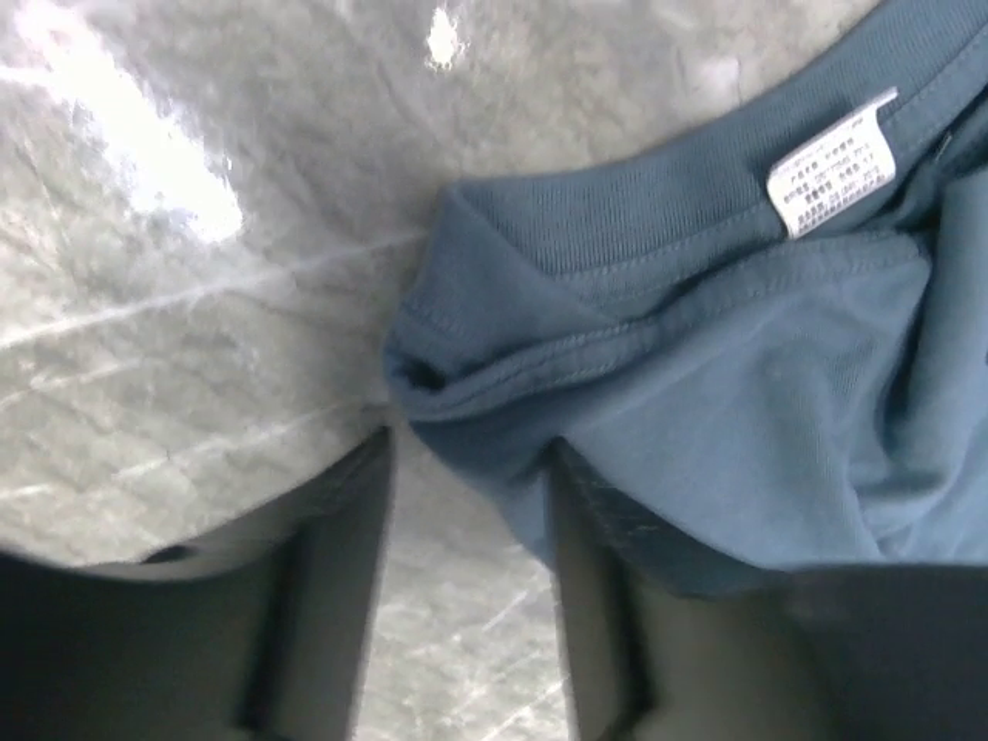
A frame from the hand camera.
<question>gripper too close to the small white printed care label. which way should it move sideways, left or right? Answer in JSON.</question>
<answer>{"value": "left"}</answer>
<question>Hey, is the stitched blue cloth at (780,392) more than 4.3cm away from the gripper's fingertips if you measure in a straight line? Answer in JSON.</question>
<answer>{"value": true}</answer>
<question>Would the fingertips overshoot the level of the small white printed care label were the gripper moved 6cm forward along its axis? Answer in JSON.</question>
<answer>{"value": true}</answer>
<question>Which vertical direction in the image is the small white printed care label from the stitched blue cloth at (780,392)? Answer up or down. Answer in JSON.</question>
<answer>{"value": "up"}</answer>
